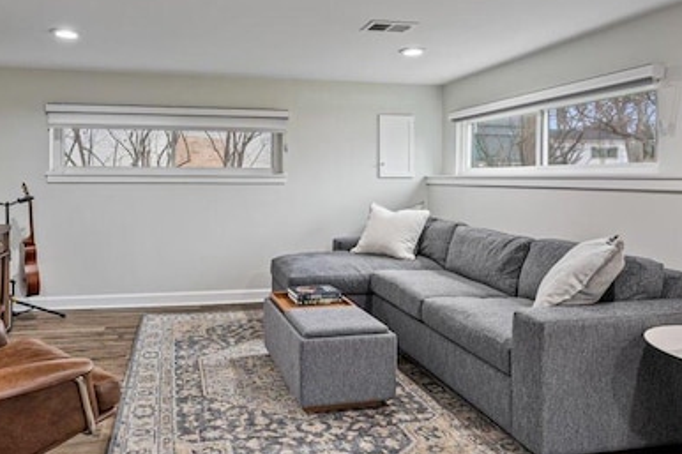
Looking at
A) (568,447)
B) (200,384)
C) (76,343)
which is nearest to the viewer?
(568,447)

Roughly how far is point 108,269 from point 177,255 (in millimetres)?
627

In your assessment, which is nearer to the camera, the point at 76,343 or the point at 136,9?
the point at 136,9

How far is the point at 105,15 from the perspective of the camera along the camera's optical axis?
9.61ft

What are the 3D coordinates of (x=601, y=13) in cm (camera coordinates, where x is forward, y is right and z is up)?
(320, 148, 125)

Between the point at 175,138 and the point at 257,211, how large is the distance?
3.42ft

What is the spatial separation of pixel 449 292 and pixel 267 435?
59.9 inches

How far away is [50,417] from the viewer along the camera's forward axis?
169 centimetres

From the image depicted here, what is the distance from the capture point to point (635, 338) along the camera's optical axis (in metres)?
2.51

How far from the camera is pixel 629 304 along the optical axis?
2.67m

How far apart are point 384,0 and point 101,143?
3.13m

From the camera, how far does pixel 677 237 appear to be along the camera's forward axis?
10.0ft

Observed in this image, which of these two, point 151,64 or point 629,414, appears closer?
point 629,414

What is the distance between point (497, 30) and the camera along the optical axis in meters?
3.54

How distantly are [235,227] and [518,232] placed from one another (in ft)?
8.04

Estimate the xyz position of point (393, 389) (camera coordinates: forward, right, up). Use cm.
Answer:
(292, 25, -83)

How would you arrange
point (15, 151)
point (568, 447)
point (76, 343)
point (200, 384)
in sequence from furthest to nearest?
point (15, 151)
point (76, 343)
point (200, 384)
point (568, 447)

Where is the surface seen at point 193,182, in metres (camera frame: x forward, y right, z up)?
(4.85, -1.40, 0.42)

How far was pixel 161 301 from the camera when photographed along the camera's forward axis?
483cm

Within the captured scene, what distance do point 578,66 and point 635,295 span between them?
1.72 metres

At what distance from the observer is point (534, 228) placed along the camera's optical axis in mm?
4158

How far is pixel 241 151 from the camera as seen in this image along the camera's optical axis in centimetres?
513

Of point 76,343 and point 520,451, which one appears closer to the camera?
point 520,451
